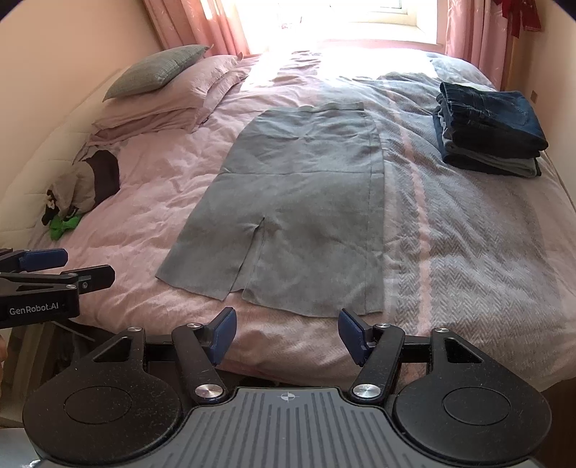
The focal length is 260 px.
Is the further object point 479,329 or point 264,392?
point 479,329

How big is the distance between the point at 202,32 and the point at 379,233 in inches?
73.23

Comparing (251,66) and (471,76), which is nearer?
(471,76)

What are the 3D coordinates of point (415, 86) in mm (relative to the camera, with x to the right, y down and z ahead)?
(487, -613, 795)

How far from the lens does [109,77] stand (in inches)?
47.15

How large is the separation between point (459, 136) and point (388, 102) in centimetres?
34.1

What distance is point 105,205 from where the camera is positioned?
773 mm

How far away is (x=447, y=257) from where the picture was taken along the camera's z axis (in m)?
0.450

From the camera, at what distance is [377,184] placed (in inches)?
22.17

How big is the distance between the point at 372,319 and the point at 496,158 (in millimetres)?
532

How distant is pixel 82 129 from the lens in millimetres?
1020

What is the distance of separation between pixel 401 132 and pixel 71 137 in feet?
4.890

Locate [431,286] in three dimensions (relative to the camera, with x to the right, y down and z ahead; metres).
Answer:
(0.259, 0.067, 0.427)

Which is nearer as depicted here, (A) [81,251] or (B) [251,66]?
(A) [81,251]

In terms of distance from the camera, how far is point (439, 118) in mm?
665

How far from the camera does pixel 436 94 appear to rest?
0.745 metres

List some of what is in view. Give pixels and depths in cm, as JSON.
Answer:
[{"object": "grey skirt", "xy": [302, 212], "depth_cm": 56.0}]

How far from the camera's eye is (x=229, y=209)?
60.8 cm
